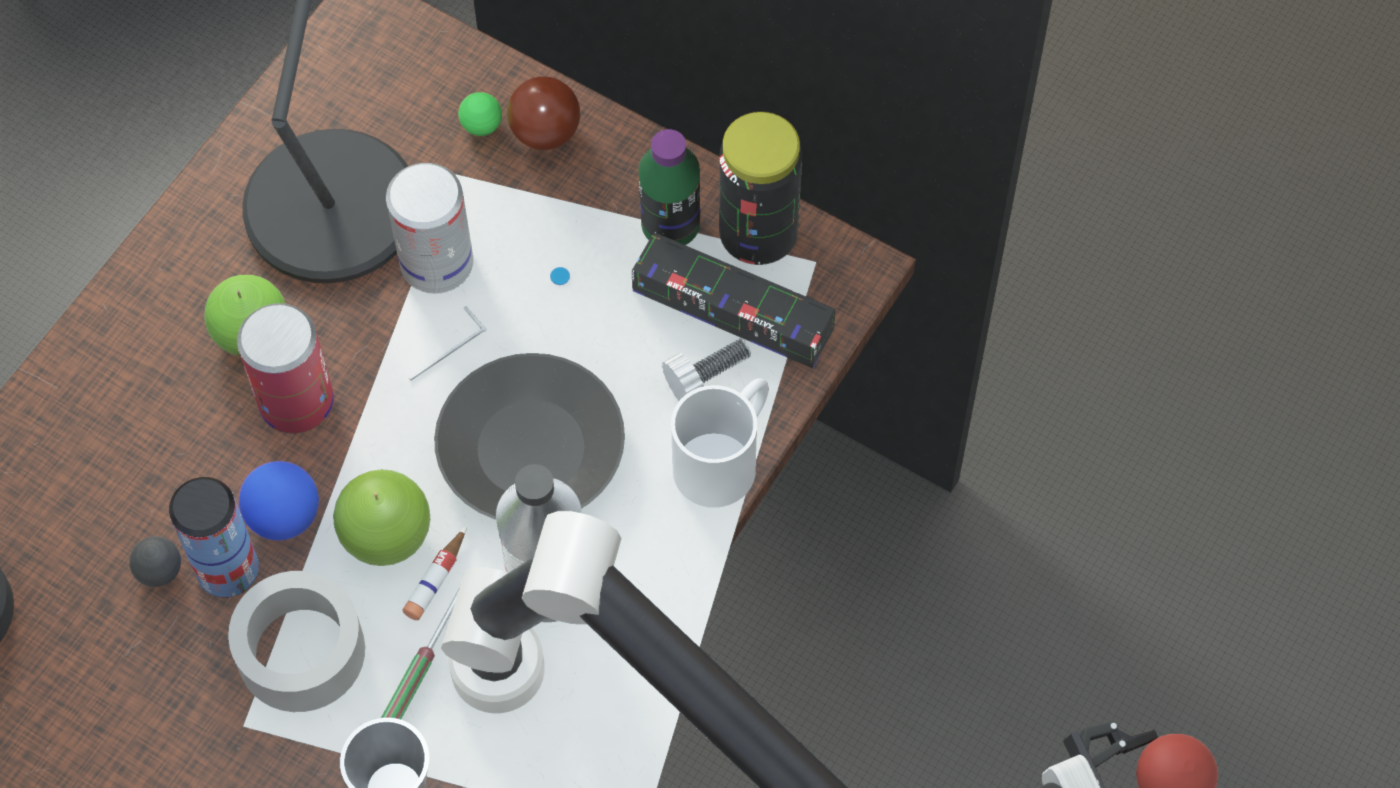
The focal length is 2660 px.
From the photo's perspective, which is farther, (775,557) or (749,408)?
(775,557)

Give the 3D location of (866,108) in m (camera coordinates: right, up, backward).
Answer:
(0.162, 0.278, -2.592)

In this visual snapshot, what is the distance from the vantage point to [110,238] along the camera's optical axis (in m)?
3.352

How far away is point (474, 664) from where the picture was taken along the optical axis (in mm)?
2112

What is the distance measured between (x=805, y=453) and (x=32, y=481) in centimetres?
115.8

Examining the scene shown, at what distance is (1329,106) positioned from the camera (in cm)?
343.4

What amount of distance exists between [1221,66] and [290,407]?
5.382 ft

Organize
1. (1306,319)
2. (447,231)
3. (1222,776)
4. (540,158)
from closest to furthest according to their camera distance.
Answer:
(447,231), (540,158), (1222,776), (1306,319)

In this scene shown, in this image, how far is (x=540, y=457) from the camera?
7.522 ft

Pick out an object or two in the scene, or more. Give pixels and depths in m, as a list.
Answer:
- bolt [703, 370]: 2.298 m
- ball [543, 113]: 2.386 m

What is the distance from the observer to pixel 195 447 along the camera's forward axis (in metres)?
2.304

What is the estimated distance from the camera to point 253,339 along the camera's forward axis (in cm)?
221.4

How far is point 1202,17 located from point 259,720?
1.829 metres

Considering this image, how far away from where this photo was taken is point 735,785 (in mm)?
3021

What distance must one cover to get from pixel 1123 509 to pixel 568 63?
0.874m

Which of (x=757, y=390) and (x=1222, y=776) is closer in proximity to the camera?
(x=757, y=390)

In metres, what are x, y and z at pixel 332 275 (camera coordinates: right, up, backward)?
(-0.327, 0.105, -2.364)

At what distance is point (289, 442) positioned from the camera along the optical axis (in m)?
2.306
